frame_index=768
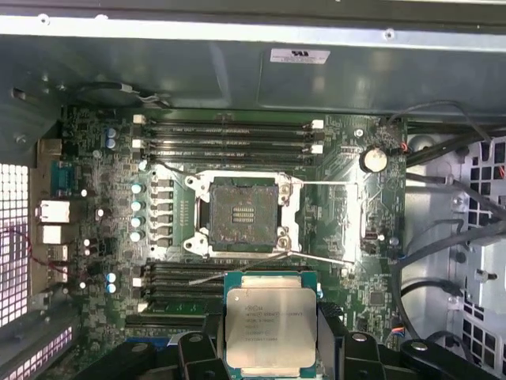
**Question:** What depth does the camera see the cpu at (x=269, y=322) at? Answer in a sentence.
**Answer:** Along the camera's viewing axis, the cpu at (x=269, y=322) is 0.144 meters out.

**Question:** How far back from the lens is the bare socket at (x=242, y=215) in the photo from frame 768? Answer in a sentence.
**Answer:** The bare socket at (x=242, y=215) in the photo from frame 768 sits 0.275 meters from the camera.

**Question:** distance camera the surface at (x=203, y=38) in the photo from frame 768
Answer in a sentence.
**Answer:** The surface at (x=203, y=38) in the photo from frame 768 is at a depth of 0.126 meters.

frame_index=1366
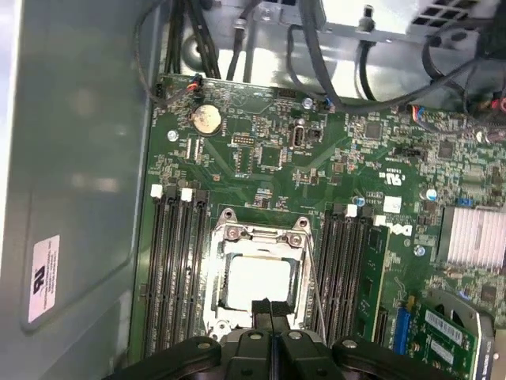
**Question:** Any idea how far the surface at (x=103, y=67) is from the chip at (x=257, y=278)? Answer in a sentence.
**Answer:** The distance separating the surface at (x=103, y=67) and the chip at (x=257, y=278) is roughly 0.165 meters.

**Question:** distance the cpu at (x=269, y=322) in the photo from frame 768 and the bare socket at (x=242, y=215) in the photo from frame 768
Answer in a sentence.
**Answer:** The straight-line distance between the cpu at (x=269, y=322) in the photo from frame 768 and the bare socket at (x=242, y=215) in the photo from frame 768 is 0.138 meters.

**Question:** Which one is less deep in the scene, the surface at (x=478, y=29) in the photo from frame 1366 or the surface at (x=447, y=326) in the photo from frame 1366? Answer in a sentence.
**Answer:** Looking at the surface at (x=478, y=29) in the photo from frame 1366 and the surface at (x=447, y=326) in the photo from frame 1366, what sits nearer the lens is the surface at (x=447, y=326) in the photo from frame 1366.

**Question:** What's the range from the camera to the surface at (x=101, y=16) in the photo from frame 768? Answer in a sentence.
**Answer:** The distance from the camera to the surface at (x=101, y=16) in the photo from frame 768 is 0.124 meters.

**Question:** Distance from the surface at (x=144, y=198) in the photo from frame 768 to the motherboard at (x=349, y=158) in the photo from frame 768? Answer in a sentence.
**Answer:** The real-world distance between the motherboard at (x=349, y=158) in the photo from frame 768 and the surface at (x=144, y=198) in the photo from frame 768 is approximately 0.185 meters.

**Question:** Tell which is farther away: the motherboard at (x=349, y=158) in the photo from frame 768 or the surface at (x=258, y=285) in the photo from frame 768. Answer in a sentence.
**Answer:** Looking at the motherboard at (x=349, y=158) in the photo from frame 768 and the surface at (x=258, y=285) in the photo from frame 768, the one further back is the motherboard at (x=349, y=158) in the photo from frame 768.

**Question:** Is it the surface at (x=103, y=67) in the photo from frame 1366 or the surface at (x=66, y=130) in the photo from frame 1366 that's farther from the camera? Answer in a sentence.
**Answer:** Of the pair the surface at (x=103, y=67) in the photo from frame 1366 and the surface at (x=66, y=130) in the photo from frame 1366, the one farther out is the surface at (x=103, y=67) in the photo from frame 1366.

